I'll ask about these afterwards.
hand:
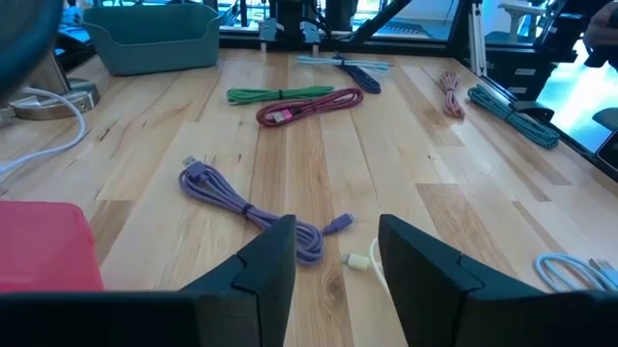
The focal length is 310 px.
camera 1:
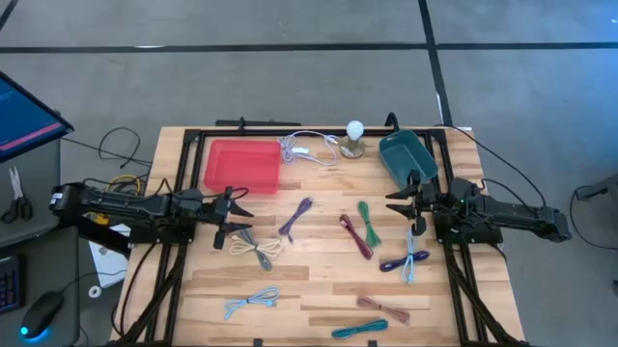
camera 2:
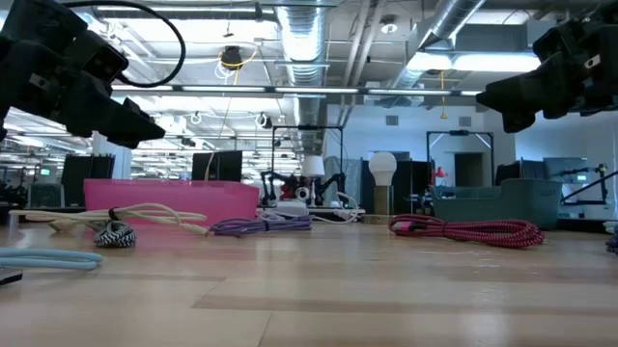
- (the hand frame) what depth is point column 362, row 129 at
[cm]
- 41.1 centimeters
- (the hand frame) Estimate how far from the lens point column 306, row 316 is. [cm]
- 20.9 centimeters
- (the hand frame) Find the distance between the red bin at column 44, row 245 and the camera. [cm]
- 15.9 centimeters
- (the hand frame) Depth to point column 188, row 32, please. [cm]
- 61.3 centimeters
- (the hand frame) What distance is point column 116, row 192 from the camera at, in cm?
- 29.3 centimeters
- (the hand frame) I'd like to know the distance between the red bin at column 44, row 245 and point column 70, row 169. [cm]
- 19.5 centimeters
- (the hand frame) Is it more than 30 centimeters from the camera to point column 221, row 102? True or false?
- True
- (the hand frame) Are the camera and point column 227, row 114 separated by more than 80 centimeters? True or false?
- False
